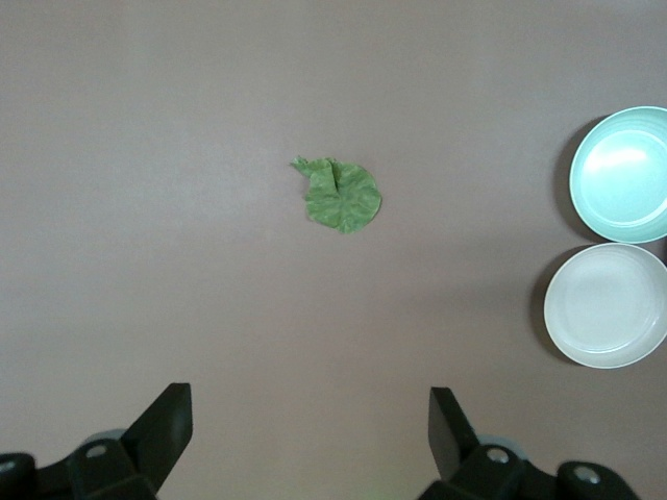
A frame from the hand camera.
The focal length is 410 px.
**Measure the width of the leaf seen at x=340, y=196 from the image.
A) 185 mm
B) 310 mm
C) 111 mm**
C

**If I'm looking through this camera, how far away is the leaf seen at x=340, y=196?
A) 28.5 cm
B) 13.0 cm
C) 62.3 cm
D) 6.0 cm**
C

